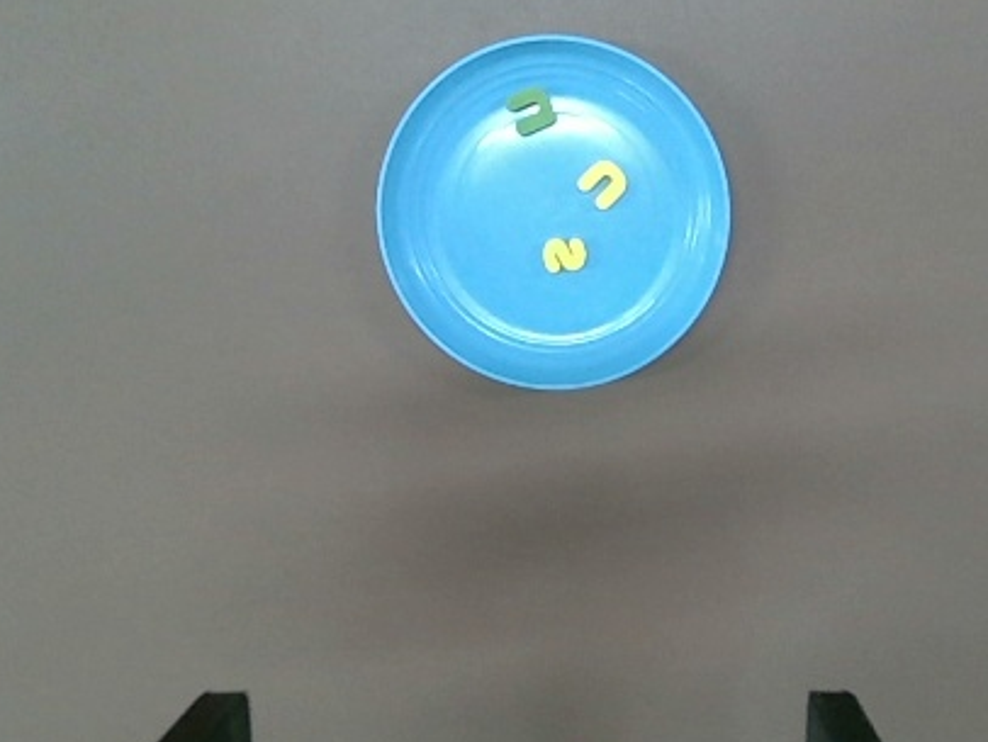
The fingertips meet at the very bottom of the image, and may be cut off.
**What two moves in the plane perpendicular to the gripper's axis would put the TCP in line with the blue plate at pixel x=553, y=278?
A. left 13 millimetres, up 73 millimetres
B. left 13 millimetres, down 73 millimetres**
A.

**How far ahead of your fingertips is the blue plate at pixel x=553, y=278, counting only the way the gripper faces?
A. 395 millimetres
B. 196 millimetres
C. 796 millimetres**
A.

